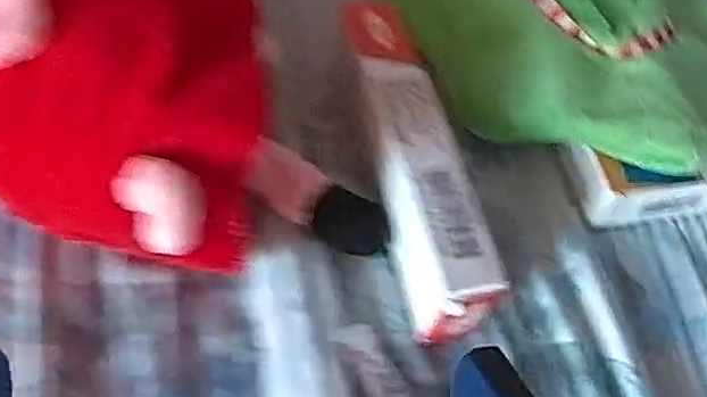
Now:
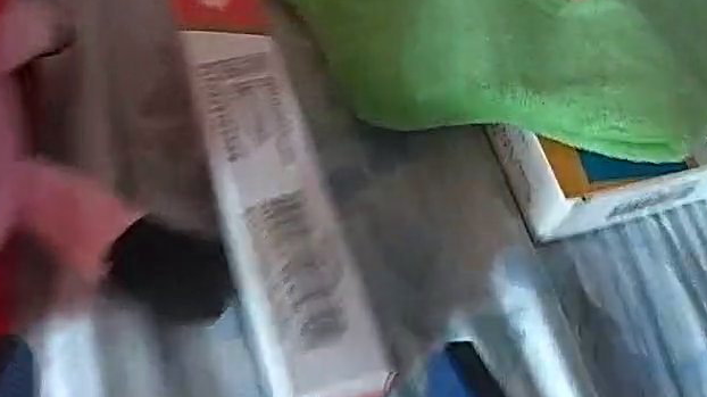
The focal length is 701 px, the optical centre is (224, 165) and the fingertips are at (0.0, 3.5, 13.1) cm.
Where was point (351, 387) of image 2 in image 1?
[487, 288]
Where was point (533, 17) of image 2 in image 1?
[593, 69]
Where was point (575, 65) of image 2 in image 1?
[620, 103]
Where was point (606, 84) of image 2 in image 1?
[642, 117]
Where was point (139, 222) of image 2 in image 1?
[334, 185]
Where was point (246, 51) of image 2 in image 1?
[404, 75]
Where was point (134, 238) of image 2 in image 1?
[331, 195]
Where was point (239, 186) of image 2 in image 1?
[406, 160]
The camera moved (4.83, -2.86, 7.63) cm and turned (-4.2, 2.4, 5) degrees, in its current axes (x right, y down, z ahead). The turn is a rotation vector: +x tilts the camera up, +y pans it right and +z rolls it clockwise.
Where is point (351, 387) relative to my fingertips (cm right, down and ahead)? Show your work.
Match in image 1: (487, 288)
Lens distortion: large, but it mostly cancels out here
With the camera's turn undone = (487, 288) rotated by (4.2, -2.4, -5) degrees = (459, 213)
Disparity in y = 213 - 387 = -174 px
Pixels from centre = 213 - 165 = 48 px
Depth = (focal length × move down - pixels from centre × move ahead) / disparity = (701 × (-2.86) - 48 × 7.63) / (-174) = (-2004.86 - 366.24) / (-174) = -2371.1 / (-174) = 13.6 cm
Right of the camera ≈ 2.6 cm
Down from the camera ≈ 4.5 cm
Offset = (right, down, depth) - fingertips = (2.6, 4.5, 13.6) - (0.0, 3.5, 13.1) = (2.6, 1.0, 0.5) cm
Between the fingers? maybe
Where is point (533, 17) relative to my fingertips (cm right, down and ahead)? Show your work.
Match in image 1: (593, 69)
Lens distortion: too large to triangulate
Depth ≈ 19.4 cm
Right of the camera ≈ 9.4 cm
Down from the camera ≈ -4.5 cm
Offset = (right, down, depth) - fingertips = (9.4, -4.5, 19.4) - (0.0, 3.5, 13.1) = (9.4, -8.0, 6.3) cm
Between the fingers? no
